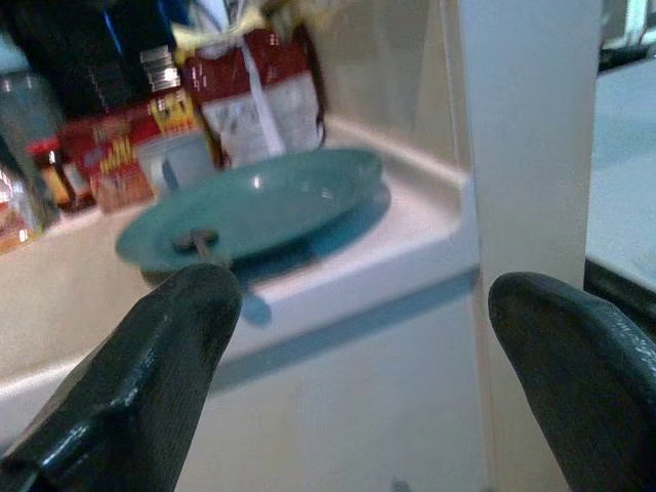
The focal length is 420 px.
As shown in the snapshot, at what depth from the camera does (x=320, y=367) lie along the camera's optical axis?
0.31m

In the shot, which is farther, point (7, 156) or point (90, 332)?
point (7, 156)

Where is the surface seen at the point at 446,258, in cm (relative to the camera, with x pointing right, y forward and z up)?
(8.0, 29.7, -0.8)

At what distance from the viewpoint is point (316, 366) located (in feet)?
1.01

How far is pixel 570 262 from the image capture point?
0.33 meters

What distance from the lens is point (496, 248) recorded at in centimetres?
30.6

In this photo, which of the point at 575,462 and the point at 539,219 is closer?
the point at 575,462

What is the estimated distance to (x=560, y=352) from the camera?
0.249 feet

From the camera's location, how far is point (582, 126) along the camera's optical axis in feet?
0.91

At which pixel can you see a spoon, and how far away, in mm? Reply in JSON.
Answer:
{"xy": [199, 244], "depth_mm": 340}

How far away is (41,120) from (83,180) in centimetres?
11.5

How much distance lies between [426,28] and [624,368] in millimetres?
259

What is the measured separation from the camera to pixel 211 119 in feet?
1.79

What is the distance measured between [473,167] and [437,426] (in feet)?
0.79

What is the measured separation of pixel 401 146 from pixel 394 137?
0.02 metres

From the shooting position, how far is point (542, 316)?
8.2 centimetres

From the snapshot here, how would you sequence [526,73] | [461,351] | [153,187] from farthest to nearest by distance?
[153,187]
[461,351]
[526,73]

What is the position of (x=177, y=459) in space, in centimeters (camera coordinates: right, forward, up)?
(-2.7, 7.3, -3.7)
